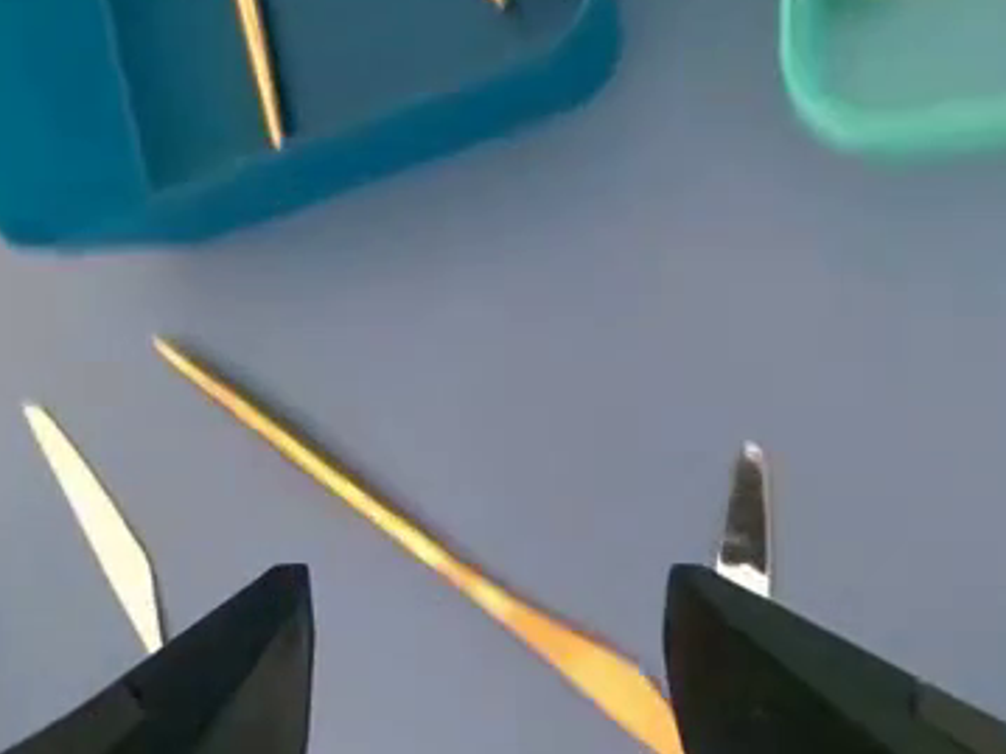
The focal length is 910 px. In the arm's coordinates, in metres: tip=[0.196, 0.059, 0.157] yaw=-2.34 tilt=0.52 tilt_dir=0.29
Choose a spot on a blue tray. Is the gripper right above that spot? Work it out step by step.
Blue tray: at (124, 155)
Going straight down, the gripper lands at: (710, 460)
Error right in the image ≈ -0.191 m
Error up in the image ≈ 0.097 m
Image right, in the arm's axes = (cos(yaw), sin(yaw)) = (cos(-2.34), sin(-2.34)) = (-0.696, -0.718)
Image up, in the arm's axes = (-sin(yaw), cos(yaw)) = (0.718, -0.696)
Move = error right × image right + error up × image up = -0.191 × (-0.696, -0.718) + 0.097 × (0.718, -0.696) = (0.203, 0.070) m
New position = tip + move = (0.196, 0.059) + (0.203, 0.070) = (0.399, 0.129) m
Distance to move = √(0.203² + 0.070²) = 0.215 m
Lined up (within 0.02 m)? 0.215 ≥ 0.02, so no
